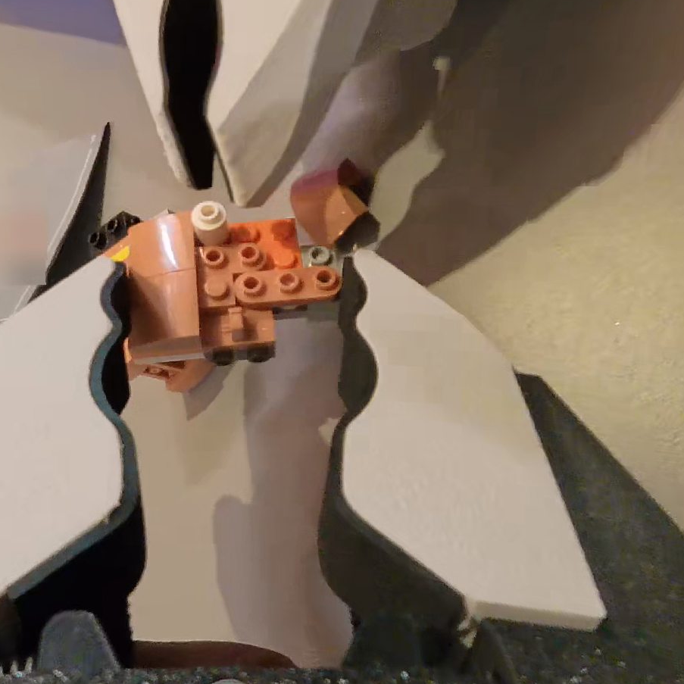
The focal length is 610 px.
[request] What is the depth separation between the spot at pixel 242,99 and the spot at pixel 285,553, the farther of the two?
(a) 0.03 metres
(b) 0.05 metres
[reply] b
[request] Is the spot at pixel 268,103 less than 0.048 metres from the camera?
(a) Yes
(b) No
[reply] b
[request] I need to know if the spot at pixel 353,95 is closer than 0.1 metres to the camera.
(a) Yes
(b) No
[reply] b
